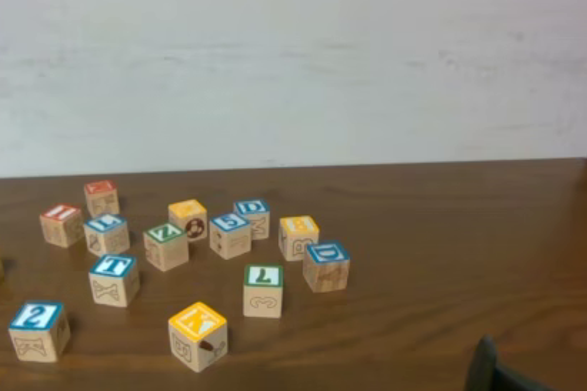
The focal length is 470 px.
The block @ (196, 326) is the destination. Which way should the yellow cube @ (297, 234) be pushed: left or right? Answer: left
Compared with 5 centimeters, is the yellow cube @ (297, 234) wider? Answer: no
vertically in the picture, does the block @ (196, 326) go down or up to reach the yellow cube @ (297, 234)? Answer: up
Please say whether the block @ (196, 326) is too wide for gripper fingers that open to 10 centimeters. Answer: no
